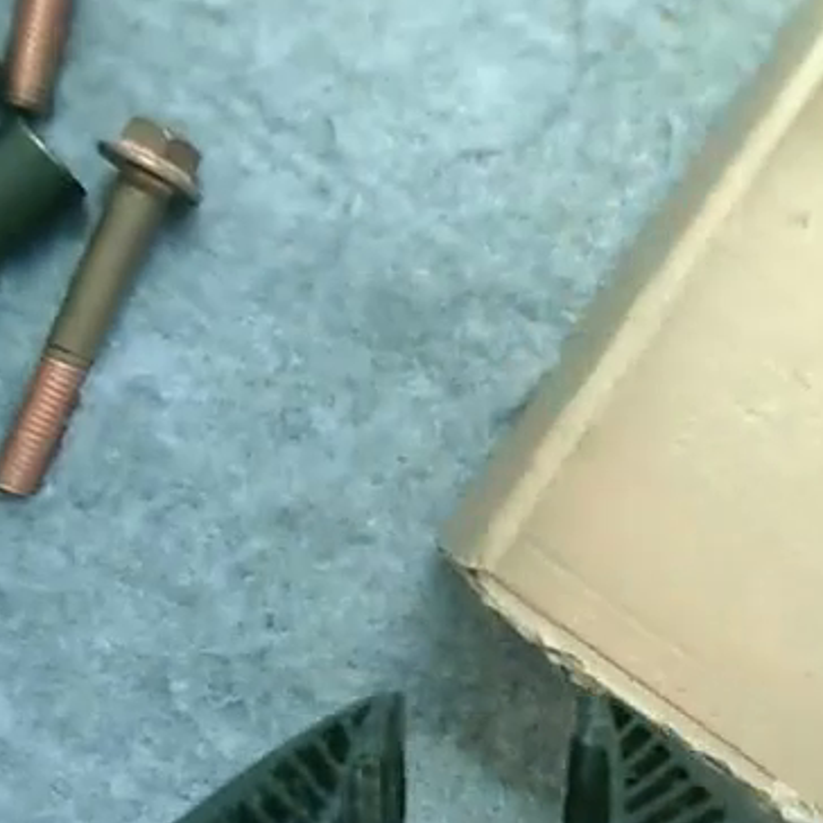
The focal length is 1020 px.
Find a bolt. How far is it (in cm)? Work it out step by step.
Pixel: (91, 297)
Opposite edges: (49, 468), (163, 125)
Apparent span = √((163 − 49)² + (468 − 125)²) = 361 px
True span ≈ 6.9 cm
Distance from the camera = focal length × true span / apparent span = 1020 × 6.9 / 361 = 19.5 cm
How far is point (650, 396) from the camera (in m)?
0.218
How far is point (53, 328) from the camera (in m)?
0.194
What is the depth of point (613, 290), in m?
0.199
